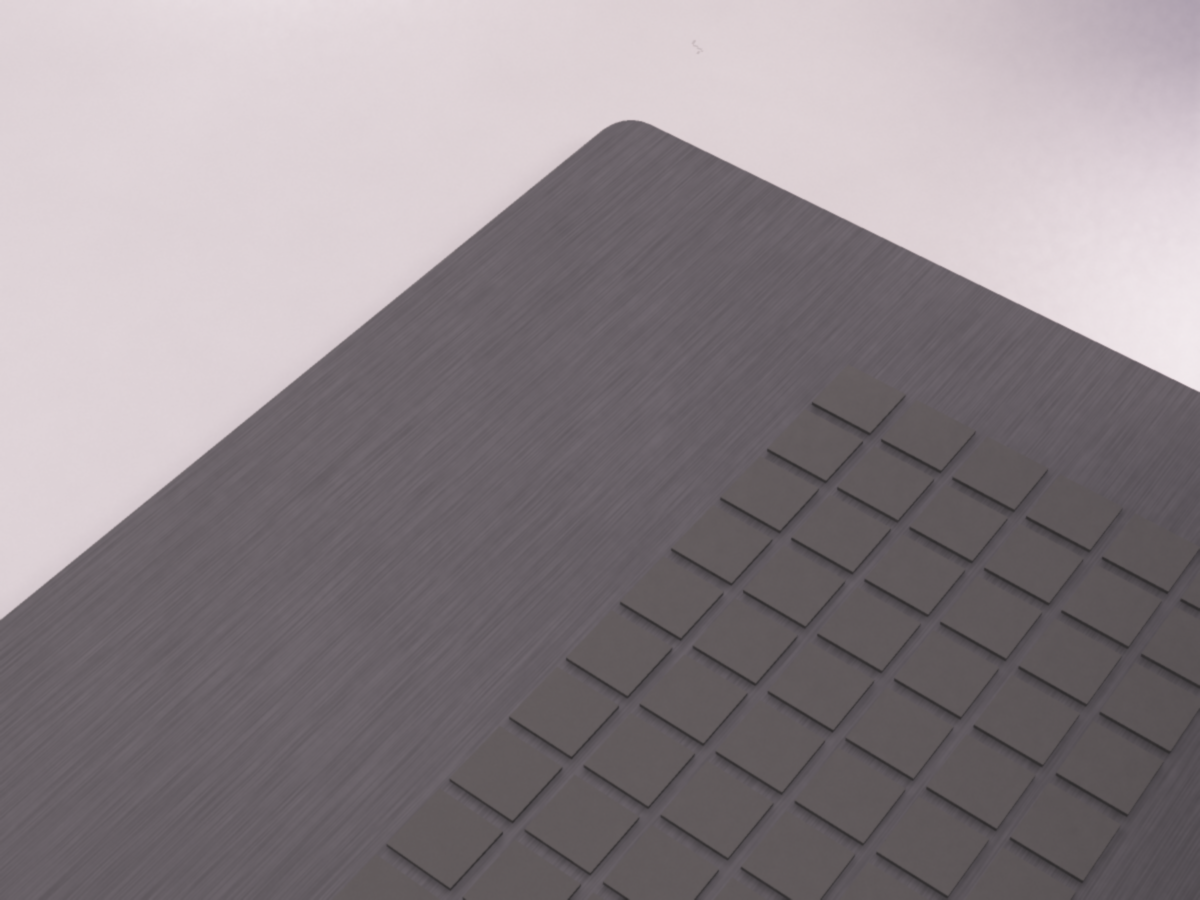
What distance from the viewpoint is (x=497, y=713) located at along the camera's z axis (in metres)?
0.418

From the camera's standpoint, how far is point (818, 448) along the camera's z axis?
47.0cm

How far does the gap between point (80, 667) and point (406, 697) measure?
0.222 ft

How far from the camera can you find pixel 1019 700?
16.65 inches

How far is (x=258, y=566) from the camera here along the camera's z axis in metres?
0.442

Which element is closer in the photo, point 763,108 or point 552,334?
point 552,334

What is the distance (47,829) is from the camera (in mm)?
396

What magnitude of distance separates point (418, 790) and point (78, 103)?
0.255 metres

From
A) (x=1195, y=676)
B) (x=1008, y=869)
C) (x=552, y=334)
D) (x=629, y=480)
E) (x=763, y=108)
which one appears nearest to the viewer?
(x=1008, y=869)

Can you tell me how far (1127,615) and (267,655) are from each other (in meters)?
0.183

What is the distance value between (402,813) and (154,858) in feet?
0.158

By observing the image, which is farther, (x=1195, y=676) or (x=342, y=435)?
(x=342, y=435)

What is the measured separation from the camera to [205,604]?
434mm

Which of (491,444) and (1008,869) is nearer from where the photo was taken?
(1008,869)

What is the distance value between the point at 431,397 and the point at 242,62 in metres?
0.156

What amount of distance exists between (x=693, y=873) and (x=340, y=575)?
10.4cm

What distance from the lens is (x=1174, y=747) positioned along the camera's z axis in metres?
0.417

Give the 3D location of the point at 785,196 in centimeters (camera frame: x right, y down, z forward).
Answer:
(4.8, -6.6, 53.2)

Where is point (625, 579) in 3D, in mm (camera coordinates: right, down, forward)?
(6, 28, 443)

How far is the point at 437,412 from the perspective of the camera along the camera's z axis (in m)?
0.475

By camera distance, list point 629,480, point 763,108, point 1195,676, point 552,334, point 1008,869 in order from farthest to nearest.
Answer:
1. point 763,108
2. point 552,334
3. point 629,480
4. point 1195,676
5. point 1008,869

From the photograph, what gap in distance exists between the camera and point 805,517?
45.7 centimetres

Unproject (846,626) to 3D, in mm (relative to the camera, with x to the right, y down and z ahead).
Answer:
(52, 38, 435)
